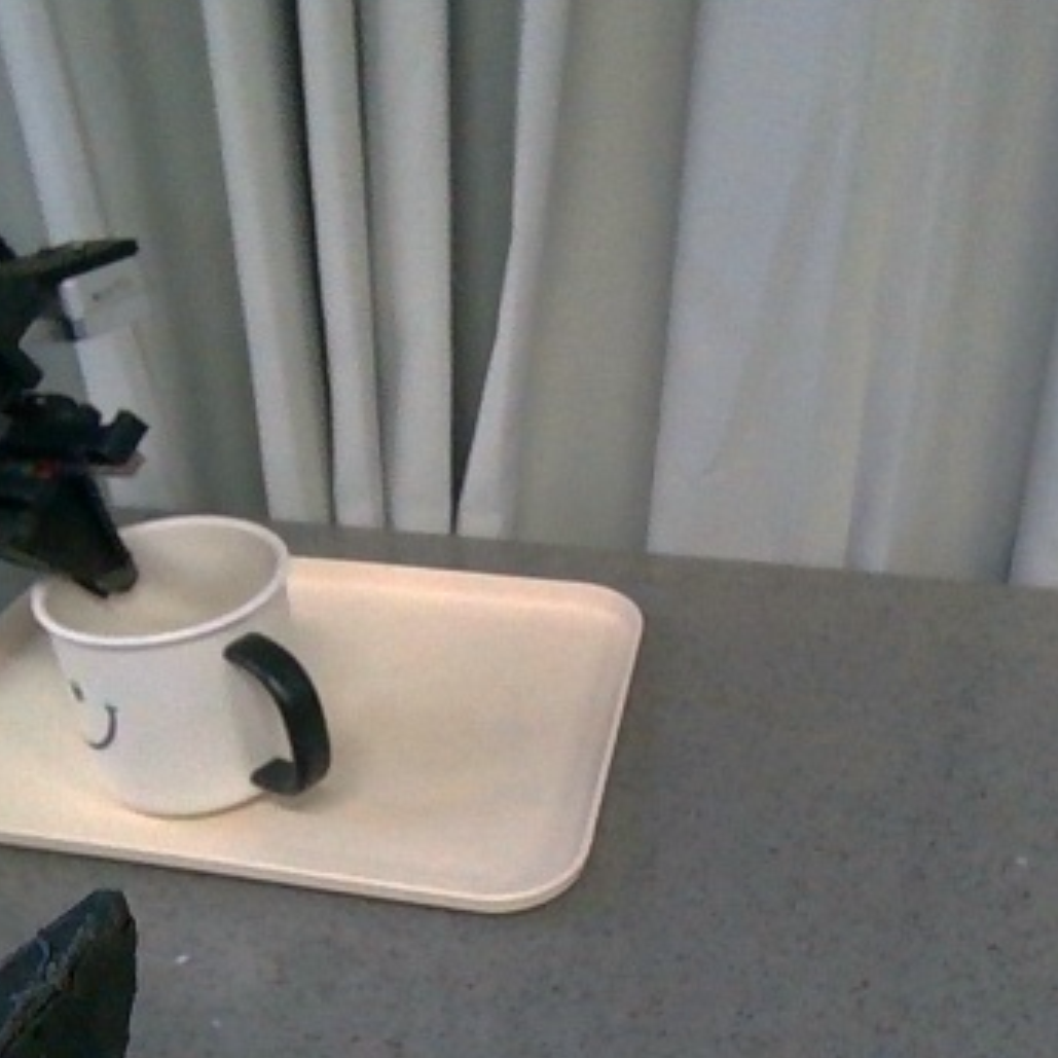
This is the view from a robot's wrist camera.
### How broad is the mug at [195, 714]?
3.2 inches.

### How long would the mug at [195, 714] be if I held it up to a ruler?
4.7 inches.

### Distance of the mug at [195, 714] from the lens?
17.3 inches.

